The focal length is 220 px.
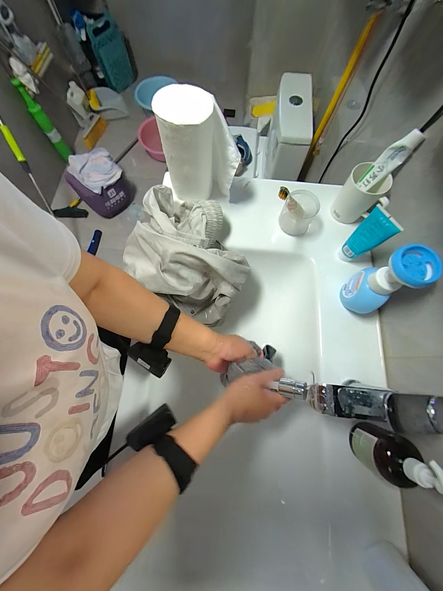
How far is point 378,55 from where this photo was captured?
59.1cm

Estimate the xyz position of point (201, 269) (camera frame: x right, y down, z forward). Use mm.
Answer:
(-42, -53, 440)

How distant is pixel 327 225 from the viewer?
53.2 cm

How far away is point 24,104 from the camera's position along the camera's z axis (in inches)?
48.06

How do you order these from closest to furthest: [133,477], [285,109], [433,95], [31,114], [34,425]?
[34,425], [133,477], [433,95], [285,109], [31,114]

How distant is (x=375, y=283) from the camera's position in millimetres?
385

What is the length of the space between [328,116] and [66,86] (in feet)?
6.09

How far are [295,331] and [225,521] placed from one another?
1.337 feet

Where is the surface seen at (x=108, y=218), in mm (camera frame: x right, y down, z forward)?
(-773, -524, 1475)

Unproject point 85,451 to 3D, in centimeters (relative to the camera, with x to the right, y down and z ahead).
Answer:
(-12.8, 14.6, 20.2)

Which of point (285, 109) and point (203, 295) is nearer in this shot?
point (203, 295)

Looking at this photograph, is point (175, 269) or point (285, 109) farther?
point (285, 109)

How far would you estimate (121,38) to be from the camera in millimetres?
1654

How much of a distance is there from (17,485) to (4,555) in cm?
3.3

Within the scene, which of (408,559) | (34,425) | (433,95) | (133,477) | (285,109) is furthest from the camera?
(285,109)

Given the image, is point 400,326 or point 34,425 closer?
point 34,425

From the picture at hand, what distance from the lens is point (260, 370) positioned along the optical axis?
386 millimetres

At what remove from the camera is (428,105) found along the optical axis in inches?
20.73

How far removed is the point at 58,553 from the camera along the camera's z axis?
7.52 inches

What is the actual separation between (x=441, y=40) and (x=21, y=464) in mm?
880

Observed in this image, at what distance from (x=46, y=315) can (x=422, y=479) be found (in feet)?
1.54

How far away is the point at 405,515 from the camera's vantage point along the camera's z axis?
0.34 m

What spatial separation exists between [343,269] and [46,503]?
578mm
